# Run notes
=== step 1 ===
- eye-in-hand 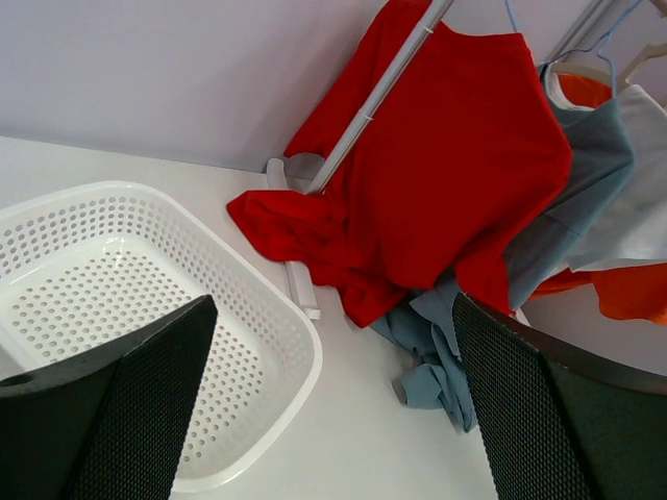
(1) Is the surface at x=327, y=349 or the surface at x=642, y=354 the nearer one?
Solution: The surface at x=327, y=349.
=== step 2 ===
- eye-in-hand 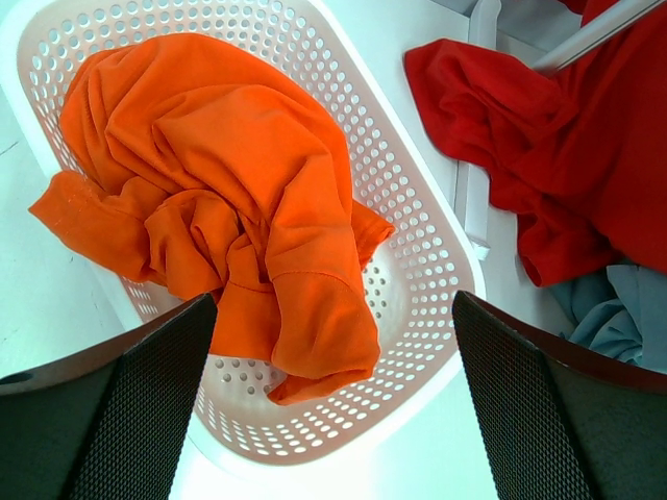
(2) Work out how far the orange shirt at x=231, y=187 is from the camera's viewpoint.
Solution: ~10.3 inches.
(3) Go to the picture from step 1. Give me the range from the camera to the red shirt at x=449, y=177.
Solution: ~20.0 inches.
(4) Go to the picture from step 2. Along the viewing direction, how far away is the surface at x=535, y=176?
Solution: ~18.2 inches.
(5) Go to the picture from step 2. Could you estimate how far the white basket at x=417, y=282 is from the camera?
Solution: ~14.4 inches.
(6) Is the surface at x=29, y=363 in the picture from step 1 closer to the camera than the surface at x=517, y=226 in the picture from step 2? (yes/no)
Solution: Yes.
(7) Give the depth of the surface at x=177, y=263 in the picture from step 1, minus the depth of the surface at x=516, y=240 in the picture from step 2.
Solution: 3.0 inches.
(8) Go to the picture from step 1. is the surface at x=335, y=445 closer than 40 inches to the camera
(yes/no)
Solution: Yes.
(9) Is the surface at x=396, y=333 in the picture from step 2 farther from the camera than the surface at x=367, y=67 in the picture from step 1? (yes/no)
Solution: No.
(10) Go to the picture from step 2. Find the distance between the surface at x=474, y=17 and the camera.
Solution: ~20.9 inches.
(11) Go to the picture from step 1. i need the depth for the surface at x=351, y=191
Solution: ~25.9 inches.
